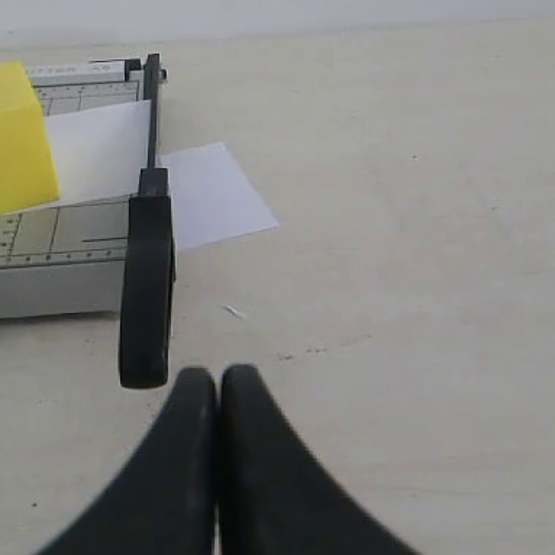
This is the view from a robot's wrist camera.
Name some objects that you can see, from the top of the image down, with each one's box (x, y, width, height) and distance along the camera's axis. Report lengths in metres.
white paper sheet: [20, 101, 131, 112], 0.436 m
white paper sheet: [161, 143, 117, 108], 0.457 m

